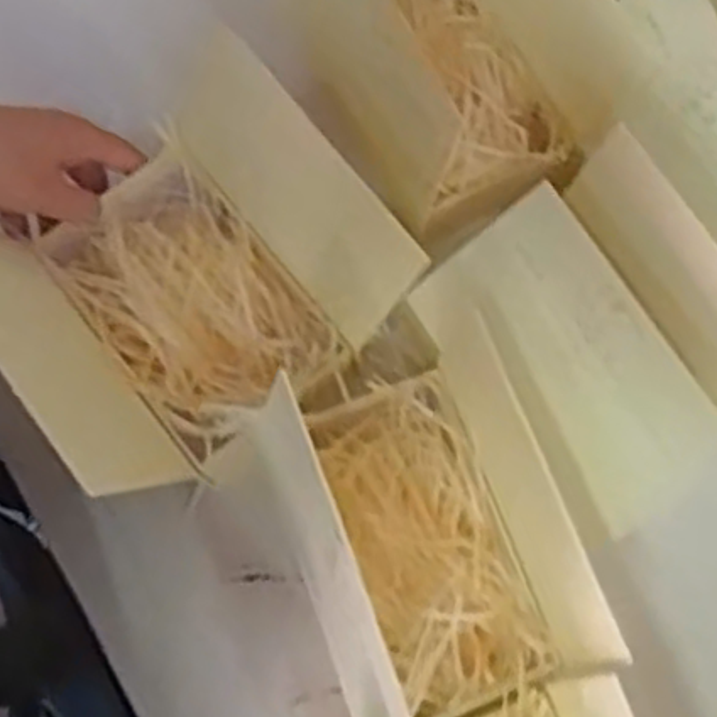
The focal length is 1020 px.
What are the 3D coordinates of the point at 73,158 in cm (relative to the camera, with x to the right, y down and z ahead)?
(-14.4, -10.3, 52.4)

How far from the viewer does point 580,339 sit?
49.3cm

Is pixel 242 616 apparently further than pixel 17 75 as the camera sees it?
No

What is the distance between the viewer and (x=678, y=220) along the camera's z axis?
18.79 inches

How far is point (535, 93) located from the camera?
1.893 ft

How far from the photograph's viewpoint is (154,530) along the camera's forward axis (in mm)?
569

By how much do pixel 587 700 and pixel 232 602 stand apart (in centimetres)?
20.0

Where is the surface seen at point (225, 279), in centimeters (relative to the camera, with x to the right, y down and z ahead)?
(-7.2, -4.5, 56.7)

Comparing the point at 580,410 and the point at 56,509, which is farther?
the point at 56,509

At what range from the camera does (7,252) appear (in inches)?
20.93

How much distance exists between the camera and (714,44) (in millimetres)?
507

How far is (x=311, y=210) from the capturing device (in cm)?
52.7

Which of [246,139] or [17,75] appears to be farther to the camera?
[17,75]

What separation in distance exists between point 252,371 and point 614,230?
0.207m

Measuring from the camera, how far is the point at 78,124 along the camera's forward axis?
530mm

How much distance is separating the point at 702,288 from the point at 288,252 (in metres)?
0.216

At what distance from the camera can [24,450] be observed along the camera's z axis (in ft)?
1.897

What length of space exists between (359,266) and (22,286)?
0.547ft

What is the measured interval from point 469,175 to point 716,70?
14.4cm

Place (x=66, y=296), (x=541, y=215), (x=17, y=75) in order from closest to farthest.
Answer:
1. (x=541, y=215)
2. (x=66, y=296)
3. (x=17, y=75)

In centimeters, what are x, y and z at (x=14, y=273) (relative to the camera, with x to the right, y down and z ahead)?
(-17.0, -4.4, 52.1)

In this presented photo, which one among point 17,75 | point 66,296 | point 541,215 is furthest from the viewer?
point 17,75

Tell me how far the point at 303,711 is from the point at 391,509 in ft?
0.389
